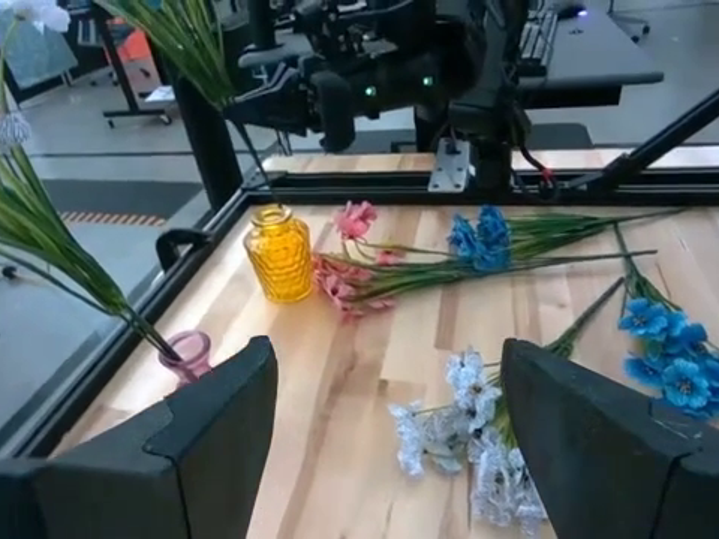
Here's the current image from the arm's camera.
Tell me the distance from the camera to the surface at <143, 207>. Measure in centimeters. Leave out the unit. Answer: 285.6
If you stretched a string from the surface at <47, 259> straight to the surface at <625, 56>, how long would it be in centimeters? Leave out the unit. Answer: 105.7
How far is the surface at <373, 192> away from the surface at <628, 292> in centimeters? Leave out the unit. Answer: 36.0
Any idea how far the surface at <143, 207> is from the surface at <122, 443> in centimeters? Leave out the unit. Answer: 309.3
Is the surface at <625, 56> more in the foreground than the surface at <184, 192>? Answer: yes
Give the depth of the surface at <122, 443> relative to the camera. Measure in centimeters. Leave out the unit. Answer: 6.0
